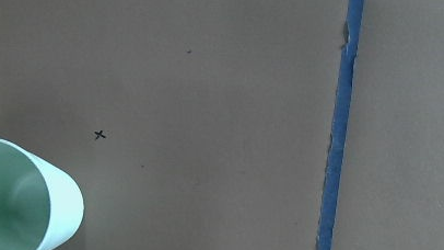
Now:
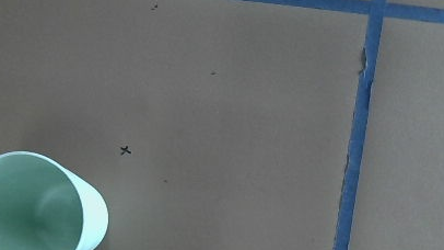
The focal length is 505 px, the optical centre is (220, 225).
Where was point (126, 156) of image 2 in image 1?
[100, 140]
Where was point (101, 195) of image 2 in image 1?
[75, 182]
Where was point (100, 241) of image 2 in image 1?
[75, 230]
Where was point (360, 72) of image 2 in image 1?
[342, 47]
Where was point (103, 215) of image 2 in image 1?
[77, 202]
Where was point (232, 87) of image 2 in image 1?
[209, 65]
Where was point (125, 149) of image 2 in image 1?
[99, 134]
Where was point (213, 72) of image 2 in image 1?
[189, 51]
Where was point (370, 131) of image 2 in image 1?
[354, 108]
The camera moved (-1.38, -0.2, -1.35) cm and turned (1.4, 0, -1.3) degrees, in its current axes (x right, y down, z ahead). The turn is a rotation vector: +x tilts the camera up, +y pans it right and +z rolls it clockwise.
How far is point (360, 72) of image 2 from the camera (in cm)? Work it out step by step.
Same point in image 1: (342, 47)
Lens distortion: small
Corrected for the turn = (342, 47) rotated by (-1.4, 0, 1.3) degrees = (345, 64)
Parallax in x = 345 − 360 = -15 px
Pixels from centre = 345 − 220 = 125 px
Depth = (focal length × move right − pixels from centre × move ahead) / parallax = (505 × (-1.38) − 125 × (-1.35)) / (-15) = (-696.9 − (-168.75)) / (-15) = -528.15 / (-15) = 35.2 cm
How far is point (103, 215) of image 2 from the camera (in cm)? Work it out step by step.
Same point in image 1: (77, 202)
Lens distortion: small
Corrected for the turn = (77, 202) rotated by (-1.4, 0, 1.3) degrees = (78, 211)
Parallax in x = 78 − 103 = -25 px
Pixels from centre = 78 − 220 = -142 px
Depth = (focal length × move right − pixels from centre × move ahead) / parallax = (505 × (-1.38) − (-142) × (-1.35)) / (-25) = (-696.9 − 191.7) / (-25) = -888.6 / (-25) = 35.5 cm
